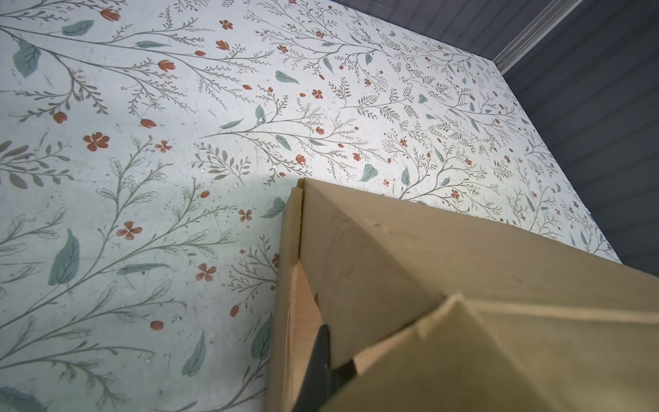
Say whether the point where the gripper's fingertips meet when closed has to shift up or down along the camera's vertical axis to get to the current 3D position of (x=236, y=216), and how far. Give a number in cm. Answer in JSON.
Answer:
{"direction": "up", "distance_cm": 4.2}

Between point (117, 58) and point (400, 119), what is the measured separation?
35.1 centimetres

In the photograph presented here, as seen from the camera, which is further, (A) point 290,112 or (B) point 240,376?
(A) point 290,112

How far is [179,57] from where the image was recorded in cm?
25.3

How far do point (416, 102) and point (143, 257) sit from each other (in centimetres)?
43.1

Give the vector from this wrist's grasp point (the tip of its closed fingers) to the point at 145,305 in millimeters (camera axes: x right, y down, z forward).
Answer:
(-128, 13, 66)

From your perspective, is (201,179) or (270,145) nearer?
(201,179)

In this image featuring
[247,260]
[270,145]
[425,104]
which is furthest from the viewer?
[425,104]

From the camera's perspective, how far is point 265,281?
0.646 feet

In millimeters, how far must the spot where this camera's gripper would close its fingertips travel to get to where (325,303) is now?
13

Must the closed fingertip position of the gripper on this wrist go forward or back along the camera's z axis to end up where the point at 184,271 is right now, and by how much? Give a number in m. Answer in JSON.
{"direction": "forward", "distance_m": 0.083}

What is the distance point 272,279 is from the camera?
0.656 ft

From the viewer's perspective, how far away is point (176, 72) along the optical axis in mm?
244

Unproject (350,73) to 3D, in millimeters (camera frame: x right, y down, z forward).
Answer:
(32, -195, 365)

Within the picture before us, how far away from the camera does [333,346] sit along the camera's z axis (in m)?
0.08

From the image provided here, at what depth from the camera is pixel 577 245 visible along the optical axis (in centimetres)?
42.9

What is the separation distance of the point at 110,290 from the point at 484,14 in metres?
0.84

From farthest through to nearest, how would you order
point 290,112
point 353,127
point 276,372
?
1. point 353,127
2. point 290,112
3. point 276,372

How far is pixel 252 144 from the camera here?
0.25 metres

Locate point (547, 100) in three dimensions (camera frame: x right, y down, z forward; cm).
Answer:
(58.8, -26.7, 62.5)

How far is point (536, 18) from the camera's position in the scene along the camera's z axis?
616 millimetres

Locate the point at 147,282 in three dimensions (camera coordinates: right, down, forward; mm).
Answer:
(-131, 51, 166)

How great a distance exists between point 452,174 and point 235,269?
336 mm

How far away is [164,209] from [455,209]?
1.145 ft

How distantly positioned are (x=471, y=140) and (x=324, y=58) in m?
0.30

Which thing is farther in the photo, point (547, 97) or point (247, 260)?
point (547, 97)

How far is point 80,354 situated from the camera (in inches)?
5.51
